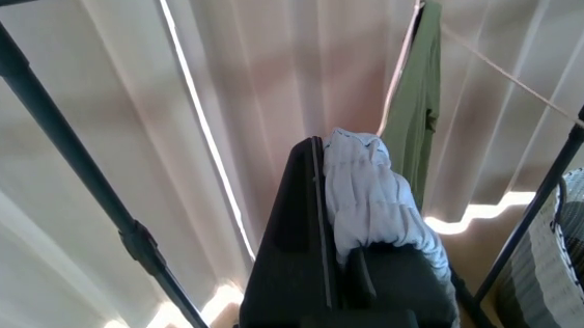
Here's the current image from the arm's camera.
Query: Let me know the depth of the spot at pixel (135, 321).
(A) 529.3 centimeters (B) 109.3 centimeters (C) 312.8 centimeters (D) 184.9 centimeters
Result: B
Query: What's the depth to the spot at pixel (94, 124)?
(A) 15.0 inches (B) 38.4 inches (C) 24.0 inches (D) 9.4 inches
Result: C
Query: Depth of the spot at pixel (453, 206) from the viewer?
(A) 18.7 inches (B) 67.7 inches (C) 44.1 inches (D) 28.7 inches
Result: C
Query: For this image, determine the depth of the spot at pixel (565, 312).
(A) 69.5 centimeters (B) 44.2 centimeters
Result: A
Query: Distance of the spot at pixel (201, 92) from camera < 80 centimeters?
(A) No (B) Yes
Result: B
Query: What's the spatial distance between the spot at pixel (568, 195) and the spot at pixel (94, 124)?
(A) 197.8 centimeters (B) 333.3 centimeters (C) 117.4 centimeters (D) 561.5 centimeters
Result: C
